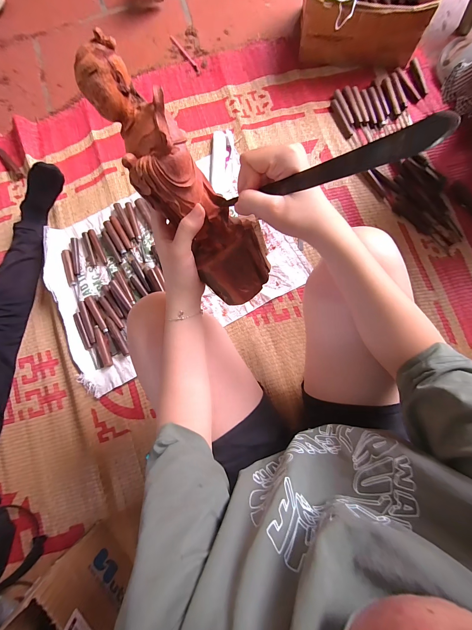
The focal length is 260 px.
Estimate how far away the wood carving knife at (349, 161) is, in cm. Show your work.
Opposite edges: (271, 195), (459, 117)
Actual size parallel to the image plane ~ 17.3 cm
Apparent size = sqrt((459 - 271)**2 + (195 - 117)**2) = 204 px
Depth = focal length * actual size / apparent size = 260 * 17.3 / 204 = 22.0 cm
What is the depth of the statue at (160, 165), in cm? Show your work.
Opposite edges: (84, 43), (254, 296)
Actual size parallel to the image plane ~ 32.6 cm
Apparent size = sqrt((254 - 84)**2 + (296 - 43)**2) = 305 px
Depth = focal length * actual size / apparent size = 260 * 32.6 / 305 = 27.8 cm
